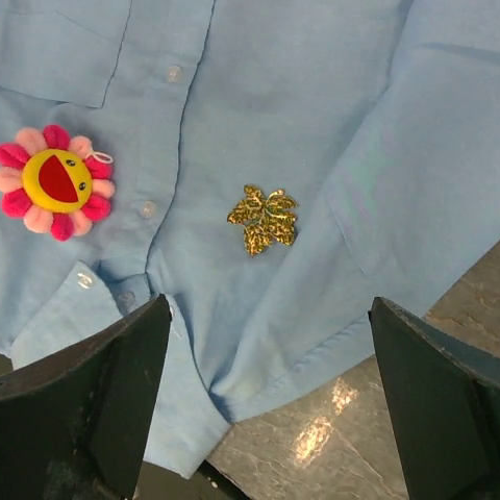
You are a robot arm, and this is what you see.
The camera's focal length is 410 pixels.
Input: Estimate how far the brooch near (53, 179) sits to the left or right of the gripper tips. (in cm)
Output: Close to 13.4cm left.
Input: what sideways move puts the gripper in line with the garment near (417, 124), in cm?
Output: From here, 7.7cm right.
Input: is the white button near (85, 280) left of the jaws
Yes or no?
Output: Yes.
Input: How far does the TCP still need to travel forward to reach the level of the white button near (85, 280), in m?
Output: 0.077m forward.
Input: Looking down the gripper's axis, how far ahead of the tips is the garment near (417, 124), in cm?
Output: About 10.6cm.
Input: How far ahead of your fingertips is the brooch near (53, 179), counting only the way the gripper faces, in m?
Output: Estimated 0.116m.
